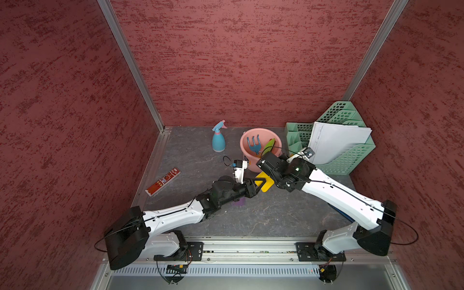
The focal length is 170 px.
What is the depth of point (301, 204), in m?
0.896
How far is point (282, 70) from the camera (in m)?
0.941
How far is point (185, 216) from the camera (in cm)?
52.0
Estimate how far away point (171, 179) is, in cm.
96.0
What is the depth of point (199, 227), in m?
0.820
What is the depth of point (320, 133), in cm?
87.2
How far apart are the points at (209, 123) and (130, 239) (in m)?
0.917
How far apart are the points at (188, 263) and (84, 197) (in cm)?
47.4
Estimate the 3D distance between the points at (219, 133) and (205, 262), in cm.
62.6
